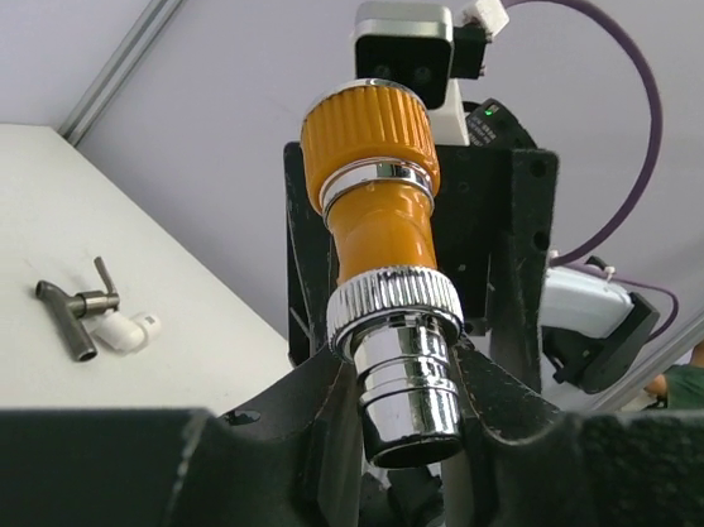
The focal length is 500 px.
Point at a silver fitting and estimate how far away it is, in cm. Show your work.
Location: (394, 319)
Opposite edges: (394, 267), (394, 468)
Span in pixels = 468 - 267 = 201 px
Physical span ≈ 4.0 cm
Depth = focal length × physical span / span in pixels = 500 × 4.0 / 201 = 10.0 cm
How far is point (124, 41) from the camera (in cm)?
80.4
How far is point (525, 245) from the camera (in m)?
0.210
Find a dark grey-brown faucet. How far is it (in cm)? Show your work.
Location: (68, 310)
Opposite edges: (57, 323), (118, 293)
Span in pixels = √((118 - 57)² + (323 - 293)²) = 68 px
Physical span ≈ 7.2 cm
Depth = focal length × physical span / span in pixels = 500 × 7.2 / 68 = 52.9 cm
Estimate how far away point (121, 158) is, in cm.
86.5
